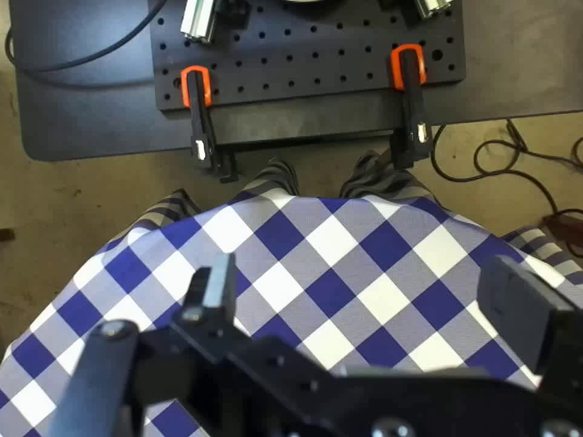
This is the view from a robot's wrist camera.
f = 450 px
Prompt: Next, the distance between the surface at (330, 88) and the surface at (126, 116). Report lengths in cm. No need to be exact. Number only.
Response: 21

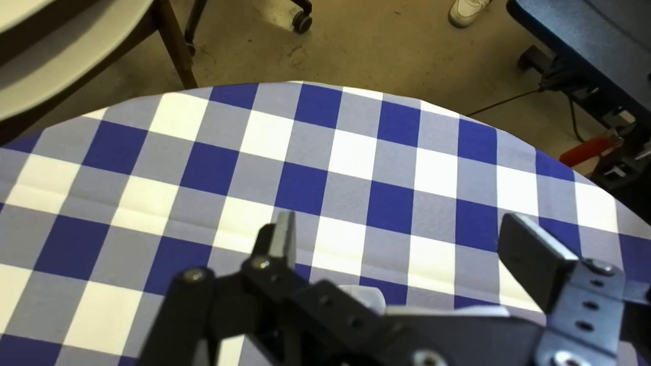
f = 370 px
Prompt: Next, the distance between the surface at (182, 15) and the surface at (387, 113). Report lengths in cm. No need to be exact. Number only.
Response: 126

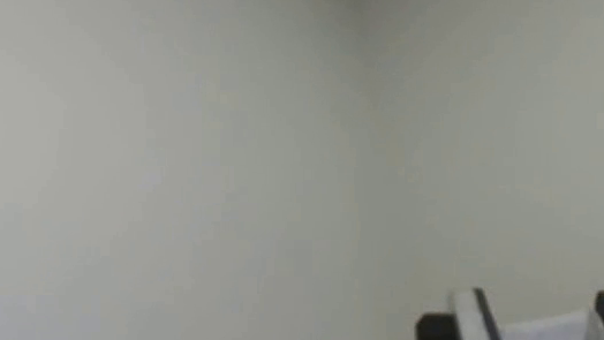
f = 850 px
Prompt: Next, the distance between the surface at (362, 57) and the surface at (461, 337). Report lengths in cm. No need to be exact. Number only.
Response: 125

